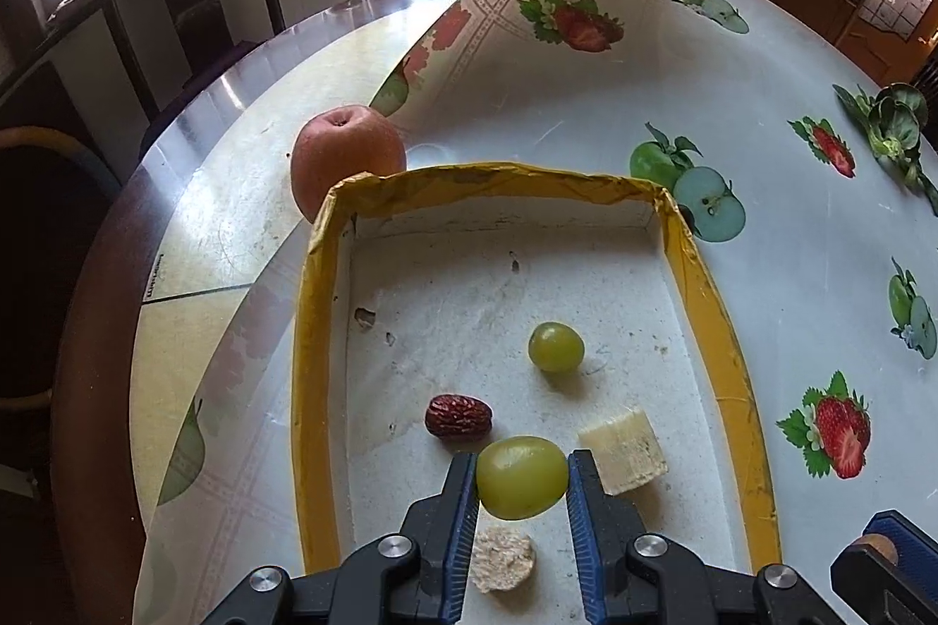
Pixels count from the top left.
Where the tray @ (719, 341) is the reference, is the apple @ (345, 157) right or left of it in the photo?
left
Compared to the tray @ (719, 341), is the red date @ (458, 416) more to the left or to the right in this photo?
left
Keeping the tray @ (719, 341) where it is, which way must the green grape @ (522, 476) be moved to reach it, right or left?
right
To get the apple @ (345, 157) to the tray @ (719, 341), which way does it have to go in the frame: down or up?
down
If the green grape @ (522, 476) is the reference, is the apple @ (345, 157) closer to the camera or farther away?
farther
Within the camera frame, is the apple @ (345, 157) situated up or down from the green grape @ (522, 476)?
up
